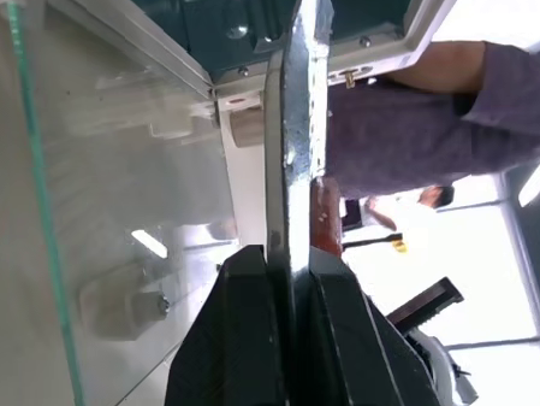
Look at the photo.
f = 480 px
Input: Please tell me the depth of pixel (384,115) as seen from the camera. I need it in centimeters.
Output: 92.7 centimeters.
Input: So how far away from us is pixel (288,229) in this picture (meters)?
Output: 0.077 meters.
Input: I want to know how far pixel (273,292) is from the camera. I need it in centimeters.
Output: 7.6 centimeters.
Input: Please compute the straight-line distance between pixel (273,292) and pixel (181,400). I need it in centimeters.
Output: 2.3 centimeters.
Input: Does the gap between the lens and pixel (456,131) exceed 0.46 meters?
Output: Yes.
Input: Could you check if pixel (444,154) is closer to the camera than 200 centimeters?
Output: Yes.
